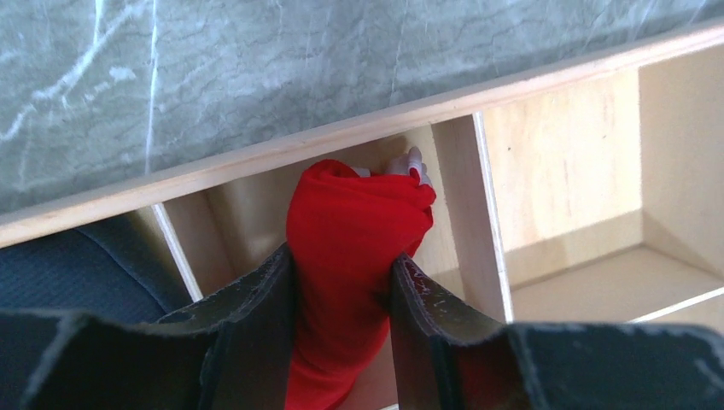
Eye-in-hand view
<question>how far is the hand from the red underwear located at (350, 240) at the finger tips
[m]</question>
<answer>0.031 m</answer>
